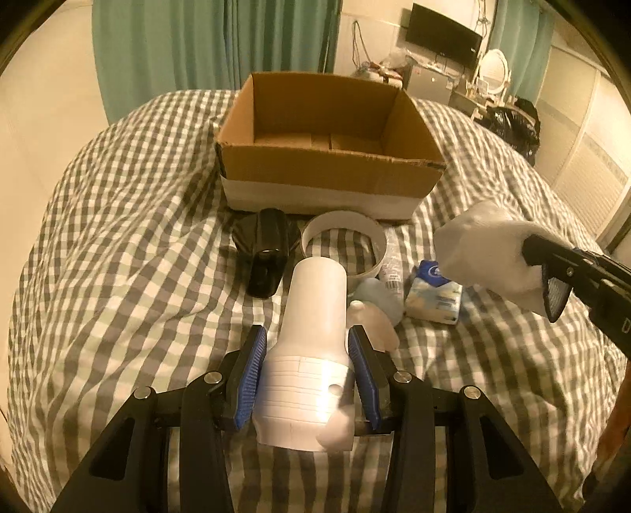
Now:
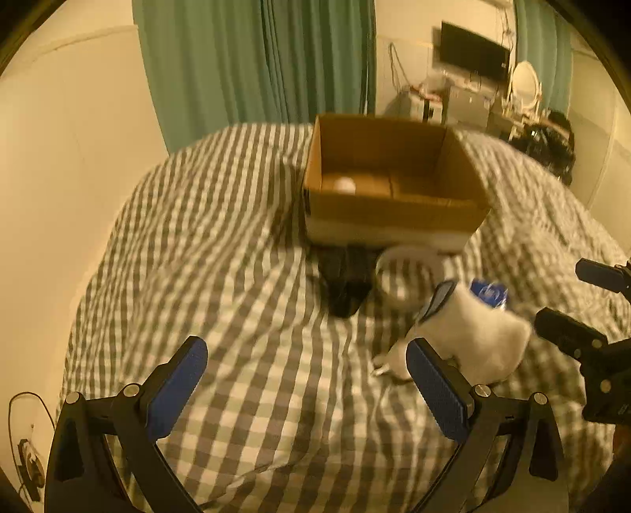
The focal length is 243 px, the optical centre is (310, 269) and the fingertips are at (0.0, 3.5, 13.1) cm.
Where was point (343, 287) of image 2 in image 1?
[253, 259]
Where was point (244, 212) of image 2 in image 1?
[162, 182]
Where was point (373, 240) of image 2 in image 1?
[302, 206]
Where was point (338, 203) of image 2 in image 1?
[257, 160]
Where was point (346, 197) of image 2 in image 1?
[267, 152]
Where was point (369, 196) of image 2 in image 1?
[296, 150]
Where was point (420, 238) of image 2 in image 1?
[359, 203]
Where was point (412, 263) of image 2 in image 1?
[349, 233]
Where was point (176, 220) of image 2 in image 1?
[95, 196]
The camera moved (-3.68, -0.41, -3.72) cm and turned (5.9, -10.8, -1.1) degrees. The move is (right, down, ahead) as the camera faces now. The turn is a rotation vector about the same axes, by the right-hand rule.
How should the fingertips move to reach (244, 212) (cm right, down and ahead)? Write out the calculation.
In image 1: (162, 182)
Lens distortion: too large to triangulate
Estimated depth ~ 30.7 cm
Right of the camera ~ -8.7 cm
Down from the camera ~ -7.5 cm
Offset = (right, down, depth) - fingertips = (-8.7, -7.5, 30.7) - (0.0, 3.5, 13.1) = (-8.7, -11.0, 17.6) cm
Would the fingertips close on that exact spot? no
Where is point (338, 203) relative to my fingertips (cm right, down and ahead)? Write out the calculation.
In image 1: (257, 160)
Lens distortion: too large to triangulate
Estimated depth ~ 24.5 cm
Right of the camera ~ 2.9 cm
Down from the camera ~ -6.8 cm
Offset = (right, down, depth) - fingertips = (2.9, -6.8, 24.5) - (0.0, 3.5, 13.1) = (2.9, -10.3, 11.4) cm
Would the fingertips close on that exact spot? no
